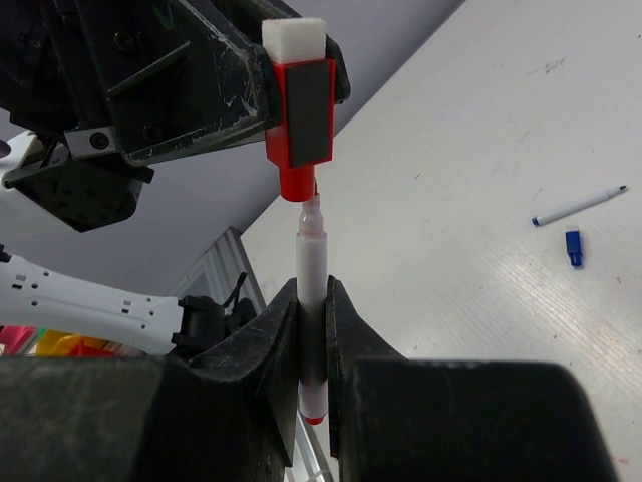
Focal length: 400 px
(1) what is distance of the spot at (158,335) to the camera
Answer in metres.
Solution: 0.466
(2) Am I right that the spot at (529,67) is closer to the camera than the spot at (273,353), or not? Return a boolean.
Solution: False
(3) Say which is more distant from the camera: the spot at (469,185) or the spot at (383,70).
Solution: spot at (383,70)
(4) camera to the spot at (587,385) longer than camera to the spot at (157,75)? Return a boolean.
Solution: True
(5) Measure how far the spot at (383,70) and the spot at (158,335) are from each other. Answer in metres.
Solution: 0.597
